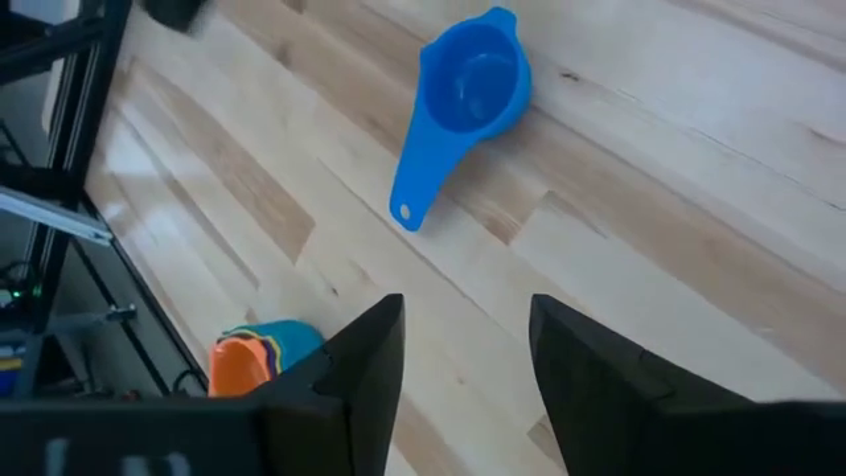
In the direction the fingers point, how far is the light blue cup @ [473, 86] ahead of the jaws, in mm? about 195 mm
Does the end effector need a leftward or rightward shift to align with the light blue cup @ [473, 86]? right
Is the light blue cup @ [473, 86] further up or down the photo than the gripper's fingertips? up
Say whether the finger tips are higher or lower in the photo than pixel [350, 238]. lower
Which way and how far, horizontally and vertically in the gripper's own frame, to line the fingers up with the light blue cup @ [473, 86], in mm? 18 mm to the right; 54 mm up
